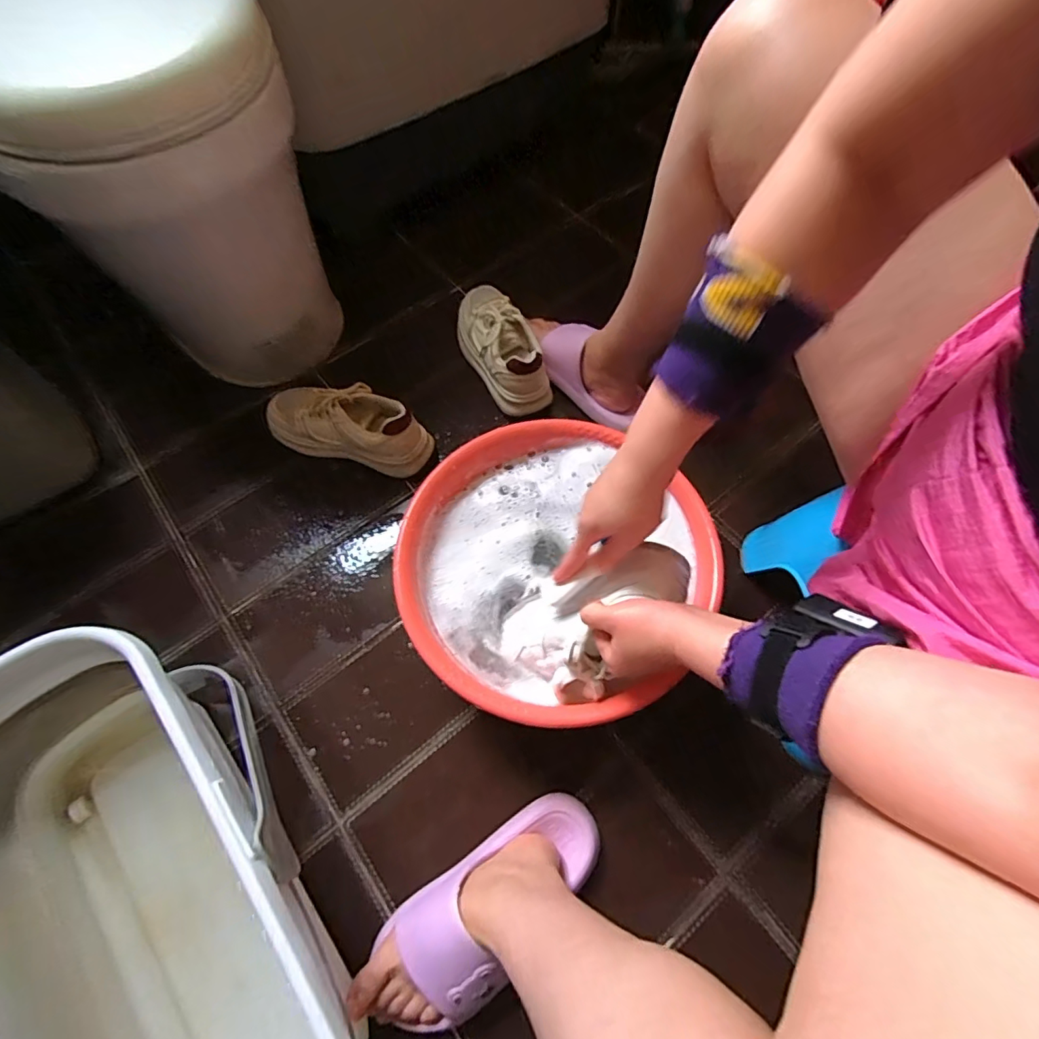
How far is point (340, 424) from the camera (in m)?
0.704
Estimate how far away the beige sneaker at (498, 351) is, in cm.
80.5
